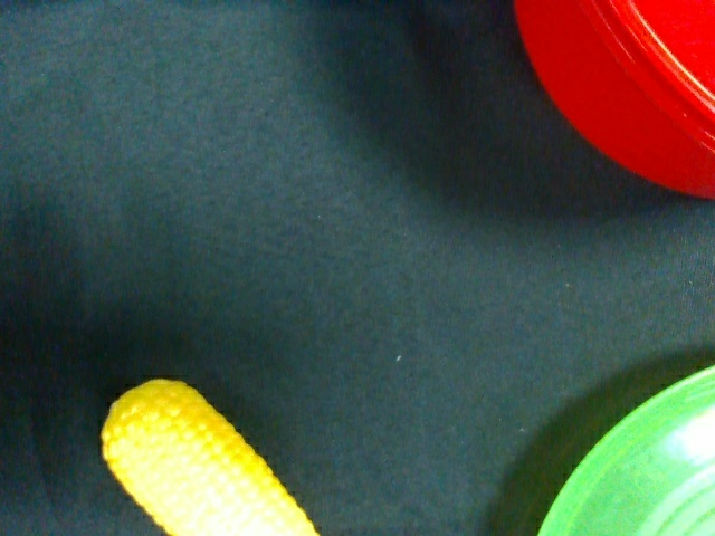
Prompt: From the camera, how far is the yellow toy corn cob at (191, 462)? Use cm. Return JSON.
Response: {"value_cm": 20}

Prompt: How far into the scene is the spot at pixel (552, 446), counting from the camera? Use cm. Return JSON.
Response: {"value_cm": 23}

Prompt: Please tell me the depth of the green plate at (648, 470) as seen from the camera. Use cm. Return JSON.
Response: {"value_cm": 22}

Prompt: What's the camera's distance to the spot at pixel (563, 329)? Use cm. Return JSON.
Response: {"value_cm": 23}

Prompt: Along the viewing direction, how far away is the spot at pixel (134, 98)? Use cm. Return JSON.
Response: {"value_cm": 23}

Prompt: Distance of the spot at pixel (339, 476) from the lens? Use cm. Return JSON.
Response: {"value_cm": 23}

Prompt: From this vantage point, how far off is the spot at pixel (107, 276)? Use cm. Return JSON.
Response: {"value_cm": 23}

